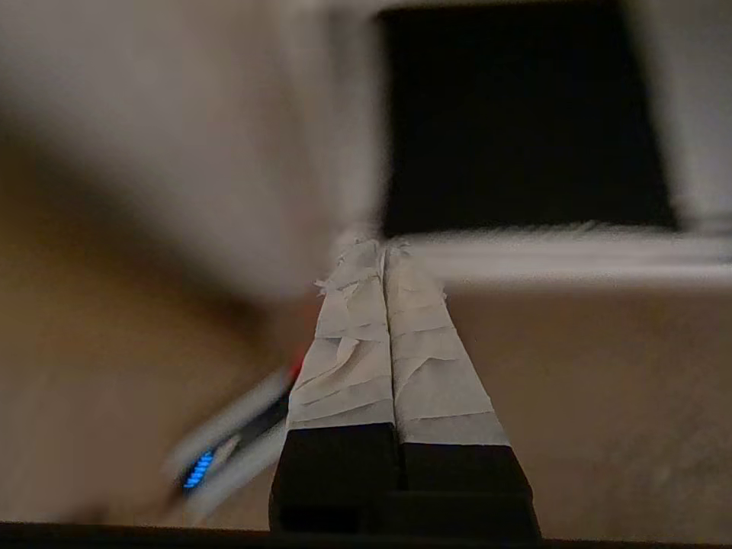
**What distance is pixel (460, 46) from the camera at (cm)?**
80.9 centimetres

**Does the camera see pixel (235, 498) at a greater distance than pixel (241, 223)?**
yes

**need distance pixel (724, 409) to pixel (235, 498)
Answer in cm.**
76.4 centimetres

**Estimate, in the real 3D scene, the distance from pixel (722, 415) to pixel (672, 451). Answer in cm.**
9.6 centimetres

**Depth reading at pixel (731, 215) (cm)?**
79.4 centimetres

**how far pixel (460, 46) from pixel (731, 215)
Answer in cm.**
49.1 centimetres

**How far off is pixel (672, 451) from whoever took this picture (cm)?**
77.3 centimetres

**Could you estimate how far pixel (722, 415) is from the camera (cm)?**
78.7 centimetres

